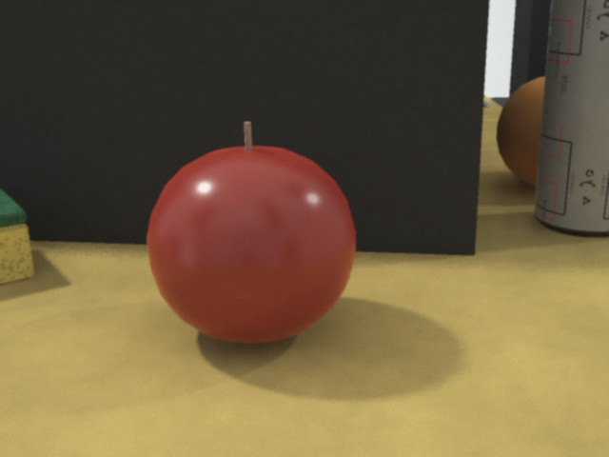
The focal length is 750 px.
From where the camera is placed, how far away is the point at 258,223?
249mm

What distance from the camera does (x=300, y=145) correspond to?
0.37 meters

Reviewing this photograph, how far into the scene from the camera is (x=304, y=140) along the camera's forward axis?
1.196 feet

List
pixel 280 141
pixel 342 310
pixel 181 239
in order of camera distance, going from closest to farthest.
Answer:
pixel 181 239 → pixel 342 310 → pixel 280 141

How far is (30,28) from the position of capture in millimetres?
366

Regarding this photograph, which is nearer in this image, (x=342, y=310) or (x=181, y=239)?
(x=181, y=239)

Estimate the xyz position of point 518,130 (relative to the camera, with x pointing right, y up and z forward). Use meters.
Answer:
(0.129, 0.059, 0.455)

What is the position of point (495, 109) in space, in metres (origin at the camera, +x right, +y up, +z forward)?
(0.194, 0.121, 0.761)

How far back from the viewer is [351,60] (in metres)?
0.35

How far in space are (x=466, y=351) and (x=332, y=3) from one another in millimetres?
168

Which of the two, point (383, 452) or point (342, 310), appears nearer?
point (383, 452)

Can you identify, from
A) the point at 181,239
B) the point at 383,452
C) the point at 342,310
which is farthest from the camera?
the point at 342,310

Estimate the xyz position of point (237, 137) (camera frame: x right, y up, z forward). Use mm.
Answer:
(-33, 45, 369)

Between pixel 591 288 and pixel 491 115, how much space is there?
423 millimetres

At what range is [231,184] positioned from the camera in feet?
0.84

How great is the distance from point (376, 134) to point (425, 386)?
14.3 cm

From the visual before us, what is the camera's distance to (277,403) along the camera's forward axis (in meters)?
0.25

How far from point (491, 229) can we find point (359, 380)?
17.7 centimetres

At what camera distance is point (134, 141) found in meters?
0.38

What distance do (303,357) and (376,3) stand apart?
0.17 m

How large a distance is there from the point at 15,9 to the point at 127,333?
0.18 meters

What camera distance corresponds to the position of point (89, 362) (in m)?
0.28

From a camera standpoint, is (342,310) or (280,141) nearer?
(342,310)
